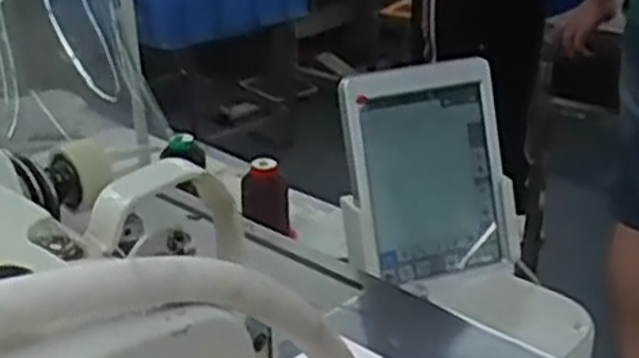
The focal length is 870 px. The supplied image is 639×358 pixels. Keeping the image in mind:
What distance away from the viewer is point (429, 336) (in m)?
0.592

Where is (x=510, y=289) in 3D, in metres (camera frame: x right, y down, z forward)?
(0.179, 0.103, 0.811)

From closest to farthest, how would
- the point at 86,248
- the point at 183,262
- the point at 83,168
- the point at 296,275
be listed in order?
the point at 183,262
the point at 86,248
the point at 83,168
the point at 296,275

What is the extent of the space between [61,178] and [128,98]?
2.710ft

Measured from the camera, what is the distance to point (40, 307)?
13.7 centimetres

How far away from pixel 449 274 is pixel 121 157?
48.6cm

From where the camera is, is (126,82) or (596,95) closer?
(126,82)

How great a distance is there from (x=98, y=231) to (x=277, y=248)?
53.2cm

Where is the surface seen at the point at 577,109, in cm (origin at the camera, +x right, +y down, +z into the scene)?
(53.2, -14.4, 178.9)

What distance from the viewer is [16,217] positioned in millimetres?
182

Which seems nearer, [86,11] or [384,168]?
[384,168]

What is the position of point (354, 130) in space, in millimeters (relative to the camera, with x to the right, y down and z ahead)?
(30, -41, 734)

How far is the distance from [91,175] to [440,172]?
21.69 inches

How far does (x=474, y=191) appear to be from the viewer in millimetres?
794

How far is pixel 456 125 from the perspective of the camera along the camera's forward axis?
77.0 cm

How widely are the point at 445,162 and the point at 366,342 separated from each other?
9.55 inches

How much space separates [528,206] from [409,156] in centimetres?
173.3

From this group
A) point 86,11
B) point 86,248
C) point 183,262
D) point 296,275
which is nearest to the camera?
point 183,262

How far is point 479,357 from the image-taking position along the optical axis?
0.571 metres

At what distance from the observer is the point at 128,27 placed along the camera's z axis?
40.05 inches

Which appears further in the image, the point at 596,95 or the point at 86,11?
the point at 596,95

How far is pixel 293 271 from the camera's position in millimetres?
690

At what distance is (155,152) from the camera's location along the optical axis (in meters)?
1.044
